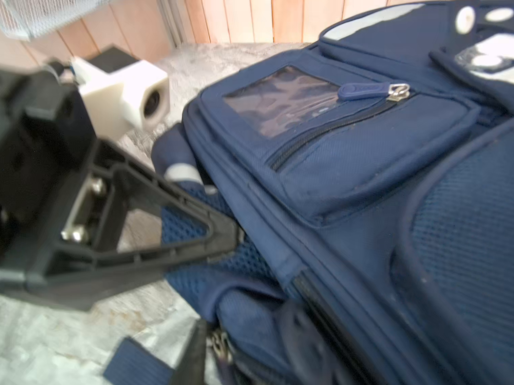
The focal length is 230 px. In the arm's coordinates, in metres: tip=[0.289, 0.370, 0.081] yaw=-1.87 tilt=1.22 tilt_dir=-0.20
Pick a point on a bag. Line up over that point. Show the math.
Bag: pixel (380, 150)
Where the gripper would land: (225, 328)
Error right in the picture ≈ 0.083 m
Error up in the picture ≈ 0.064 m
Picture right, in the arm's axes = (cos(yaw), sin(yaw)) = (cos(-1.87), sin(-1.87)) = (-0.295, -0.956)
Picture up, in the arm's axes = (-sin(yaw), cos(yaw)) = (0.956, -0.295)
Move = error right * picture right + error up * picture up = 0.083 * (-0.295, -0.956) + 0.064 * (0.956, -0.295) = (0.037, -0.098) m
New position = tip + move = (0.289, 0.370) + (0.037, -0.098) = (0.326, 0.272) m
Length of the move = sqrt(0.037^2 + (-0.098)^2) = 0.105 m
Lined up before moving (within 0.02 m)? 0.105 >= 0.02, so no
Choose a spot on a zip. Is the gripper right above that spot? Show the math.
Zip: pixel (393, 99)
Where the gripper would land: (225, 328)
Error right in the picture ≈ 0.112 m
Error up in the picture ≈ 0.112 m
Picture right, in the arm's axes = (cos(yaw), sin(yaw)) = (cos(-1.87), sin(-1.87)) = (-0.295, -0.956)
Picture up, in the arm's axes = (-sin(yaw), cos(yaw)) = (0.956, -0.295)
Move = error right * picture right + error up * picture up = 0.112 * (-0.295, -0.956) + 0.112 * (0.956, -0.295) = (0.074, -0.140) m
New position = tip + move = (0.289, 0.370) + (0.074, -0.140) = (0.363, 0.230) m
Length of the move = sqrt(0.074^2 + (-0.140)^2) = 0.158 m
Lined up (within 0.02 m)? 0.158 >= 0.02, so no
